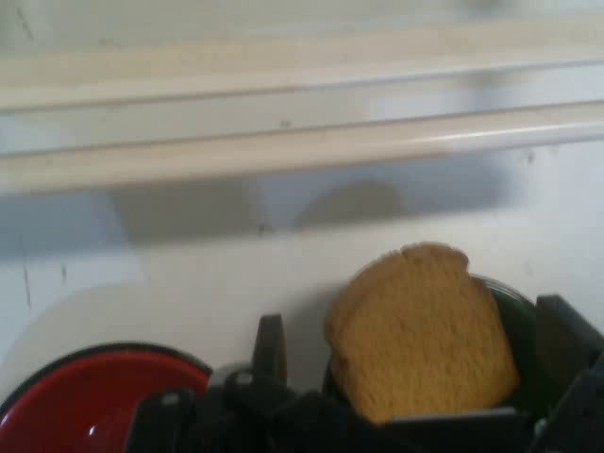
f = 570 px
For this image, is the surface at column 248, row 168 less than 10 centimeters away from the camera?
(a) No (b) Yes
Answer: (a) No
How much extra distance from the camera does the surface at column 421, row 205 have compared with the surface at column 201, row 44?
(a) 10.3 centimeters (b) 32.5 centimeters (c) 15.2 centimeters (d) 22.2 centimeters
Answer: (c) 15.2 centimeters
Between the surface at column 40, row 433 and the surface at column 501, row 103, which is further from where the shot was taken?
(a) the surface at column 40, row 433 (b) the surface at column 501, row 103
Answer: (b) the surface at column 501, row 103
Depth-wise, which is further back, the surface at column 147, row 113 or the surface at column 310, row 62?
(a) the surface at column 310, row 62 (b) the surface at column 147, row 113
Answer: (b) the surface at column 147, row 113
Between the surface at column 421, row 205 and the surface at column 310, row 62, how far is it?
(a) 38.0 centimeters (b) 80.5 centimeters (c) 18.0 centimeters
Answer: (c) 18.0 centimeters
